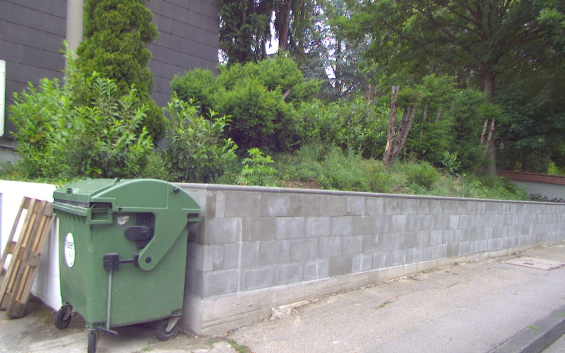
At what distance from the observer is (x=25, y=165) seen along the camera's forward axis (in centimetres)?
696

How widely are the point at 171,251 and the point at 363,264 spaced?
314 cm

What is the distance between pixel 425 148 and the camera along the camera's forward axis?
43.5 ft

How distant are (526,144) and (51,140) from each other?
2108 centimetres

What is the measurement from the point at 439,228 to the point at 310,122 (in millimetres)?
4156

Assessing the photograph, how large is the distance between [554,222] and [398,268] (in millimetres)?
8626

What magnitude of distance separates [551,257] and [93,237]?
32.3 feet

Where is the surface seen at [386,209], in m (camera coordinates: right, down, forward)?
(1.51, 0.47, 6.36)

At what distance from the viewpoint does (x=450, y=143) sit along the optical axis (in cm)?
1295

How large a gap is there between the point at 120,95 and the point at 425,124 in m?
10.2

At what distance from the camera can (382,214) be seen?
20.5 ft

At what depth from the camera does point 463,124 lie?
14.9 metres

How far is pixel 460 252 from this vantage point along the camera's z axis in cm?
822

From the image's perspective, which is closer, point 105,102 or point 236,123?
point 105,102

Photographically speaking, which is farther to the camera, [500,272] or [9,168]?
[500,272]

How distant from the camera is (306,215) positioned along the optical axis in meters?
5.05

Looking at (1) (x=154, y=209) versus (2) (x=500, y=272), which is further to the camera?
(2) (x=500, y=272)

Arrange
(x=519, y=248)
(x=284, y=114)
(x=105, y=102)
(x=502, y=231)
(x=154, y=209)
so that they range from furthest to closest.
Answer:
(x=519, y=248)
(x=502, y=231)
(x=284, y=114)
(x=105, y=102)
(x=154, y=209)

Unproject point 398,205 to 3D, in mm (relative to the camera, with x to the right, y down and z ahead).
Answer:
(1731, 428, 6573)

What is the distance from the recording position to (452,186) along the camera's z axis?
1216 centimetres

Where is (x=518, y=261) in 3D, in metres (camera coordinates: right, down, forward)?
(4.70, 1.65, 8.99)

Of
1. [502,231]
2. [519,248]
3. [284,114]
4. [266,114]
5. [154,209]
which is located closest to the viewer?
[154,209]

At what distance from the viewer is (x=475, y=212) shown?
8.69 meters
